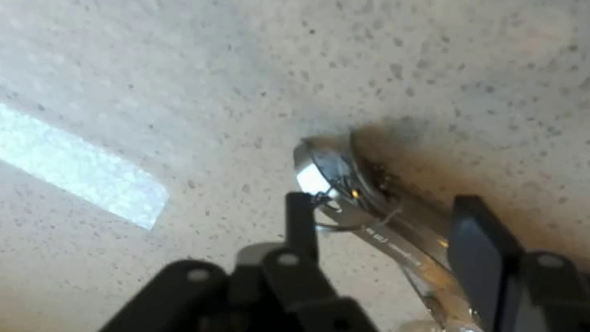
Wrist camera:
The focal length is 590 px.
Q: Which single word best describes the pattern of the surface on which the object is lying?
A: Speckled
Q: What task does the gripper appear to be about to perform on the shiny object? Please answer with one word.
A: Grasping
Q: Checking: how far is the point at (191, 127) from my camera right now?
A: The estimated depth of the point at (191, 127) from the camera is 8.7 inches.
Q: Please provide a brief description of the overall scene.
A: A shiny, silvery object with orange or brown tones and dark, wire-like strands lies on a pale, speckled surface. Black gripper fingers are visible along the lower edge of the view, close to the object. A bright, pale strip appears on the surface at the left.
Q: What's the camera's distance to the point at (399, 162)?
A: The point at (399, 162) has a depth from the camera of 8.0 inches.
